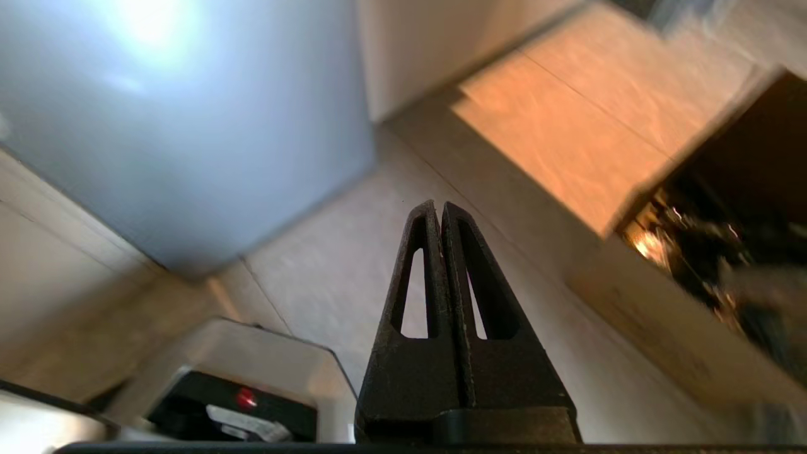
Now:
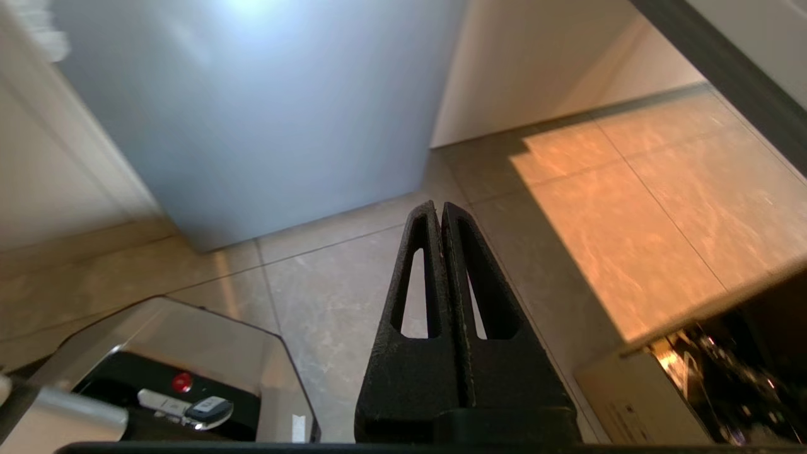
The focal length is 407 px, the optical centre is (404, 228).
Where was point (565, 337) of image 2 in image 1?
[547, 252]
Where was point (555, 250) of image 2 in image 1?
[516, 178]
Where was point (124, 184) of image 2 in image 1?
[103, 242]
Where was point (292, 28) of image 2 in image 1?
[200, 45]
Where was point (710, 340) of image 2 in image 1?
[676, 213]
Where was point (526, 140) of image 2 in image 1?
[460, 87]
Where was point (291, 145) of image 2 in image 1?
[240, 155]
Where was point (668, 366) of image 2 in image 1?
[645, 247]
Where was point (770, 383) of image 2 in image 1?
[733, 232]
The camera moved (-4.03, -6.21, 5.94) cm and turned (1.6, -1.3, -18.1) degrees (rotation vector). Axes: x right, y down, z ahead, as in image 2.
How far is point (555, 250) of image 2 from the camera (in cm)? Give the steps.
Match in image 1: (516, 178)
Lens distortion: small
Corrected for the turn = (516, 178) rotated by (-1.6, 1.3, 18.1) degrees = (534, 228)
Disparity in y = 228 - 250 = -22 px
Pixels from centre = 228 - 228 = 0 px
Depth = (focal length * move down - pixels from centre * move ahead) / disparity = (407 * (-6.21) - 0 * 5.94) / (-22) = (-2527.47 - 0) / (-22) = -2527.47 / (-22) = 114.9 cm
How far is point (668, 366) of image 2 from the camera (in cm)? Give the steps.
Match in image 1: (645, 247)
Lens distortion: small
Corrected for the turn = (645, 247) rotated by (-1.6, 1.3, 18.1) degrees = (639, 335)
Disparity in y = 335 - 366 = -31 px
Pixels from centre = 335 - 228 = 107 px
Depth = (focal length * move down - pixels from centre * move ahead) / disparity = (407 * (-6.21) - 107 * 5.94) / (-31) = (-2527.47 - 635.58) / (-31) = -3163.05 / (-31) = 102.0 cm
